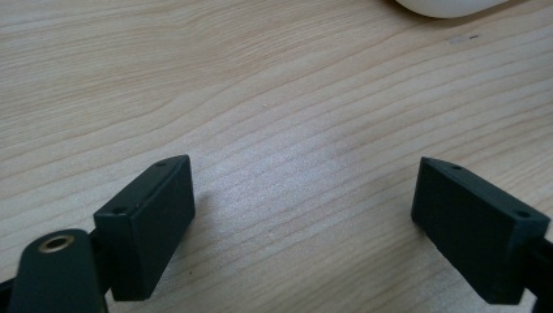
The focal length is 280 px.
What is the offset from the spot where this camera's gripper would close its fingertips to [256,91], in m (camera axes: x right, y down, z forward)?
(-0.019, -0.037, 0.015)

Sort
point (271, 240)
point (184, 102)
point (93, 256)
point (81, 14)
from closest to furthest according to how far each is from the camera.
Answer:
point (93, 256) → point (271, 240) → point (184, 102) → point (81, 14)

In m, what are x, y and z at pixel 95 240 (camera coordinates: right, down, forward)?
(-0.040, 0.019, 0.063)

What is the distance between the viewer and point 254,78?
5.21 inches

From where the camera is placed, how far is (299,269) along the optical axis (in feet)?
0.311

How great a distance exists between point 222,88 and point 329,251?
0.083 meters

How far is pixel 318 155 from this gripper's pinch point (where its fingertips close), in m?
0.011

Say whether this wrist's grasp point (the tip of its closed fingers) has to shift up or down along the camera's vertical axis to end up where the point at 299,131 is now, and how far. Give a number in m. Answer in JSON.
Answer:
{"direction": "up", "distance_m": 0.018}

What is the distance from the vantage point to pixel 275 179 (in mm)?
110

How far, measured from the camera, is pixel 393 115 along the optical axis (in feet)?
0.406

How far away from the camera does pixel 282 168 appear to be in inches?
4.39

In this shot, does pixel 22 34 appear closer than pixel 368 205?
No

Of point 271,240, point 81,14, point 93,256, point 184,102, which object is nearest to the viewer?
point 93,256

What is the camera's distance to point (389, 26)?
150 mm

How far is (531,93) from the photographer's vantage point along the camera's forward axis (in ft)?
0.426

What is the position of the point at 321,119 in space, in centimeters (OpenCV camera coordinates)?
(1.9, -1.6, 12.2)

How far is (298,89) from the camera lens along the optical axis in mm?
130

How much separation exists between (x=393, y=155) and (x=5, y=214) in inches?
5.79

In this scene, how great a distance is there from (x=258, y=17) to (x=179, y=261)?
126 millimetres

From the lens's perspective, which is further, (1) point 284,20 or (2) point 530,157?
(1) point 284,20

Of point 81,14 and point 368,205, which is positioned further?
point 81,14

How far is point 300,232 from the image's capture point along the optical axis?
100 mm

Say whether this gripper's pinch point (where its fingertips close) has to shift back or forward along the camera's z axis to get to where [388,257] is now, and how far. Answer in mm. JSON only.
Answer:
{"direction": "back", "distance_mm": 17}

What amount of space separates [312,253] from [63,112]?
12.0cm

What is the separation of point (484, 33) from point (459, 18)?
15 millimetres

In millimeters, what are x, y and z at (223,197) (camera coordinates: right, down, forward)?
(-20, 15, 106)

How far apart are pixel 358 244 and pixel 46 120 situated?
13.6cm
